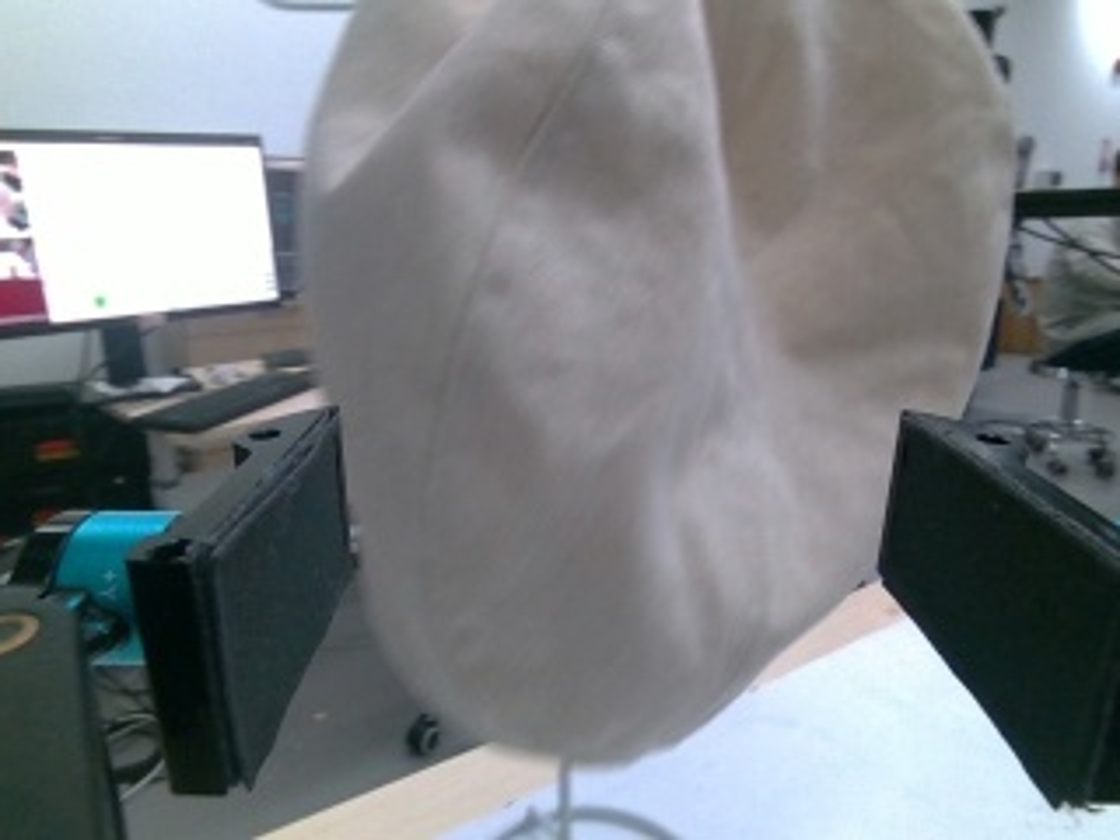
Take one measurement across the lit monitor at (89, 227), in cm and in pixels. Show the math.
Actual size ≈ 36.6 cm
Opposite edges: (89, 131), (89, 323)
Apparent size = 323 − 131 = 192 px
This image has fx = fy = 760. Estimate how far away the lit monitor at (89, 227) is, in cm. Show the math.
Distance from the camera = focal length × actual size / apparent size = 760 × 36.6 / 192 = 144.9 cm
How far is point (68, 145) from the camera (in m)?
1.418
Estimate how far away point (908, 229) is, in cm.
20.5
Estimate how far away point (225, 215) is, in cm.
162.6
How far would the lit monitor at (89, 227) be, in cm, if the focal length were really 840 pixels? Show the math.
Distance from the camera = focal length × actual size / apparent size = 840 × 36.6 / 192 = 160.1 cm
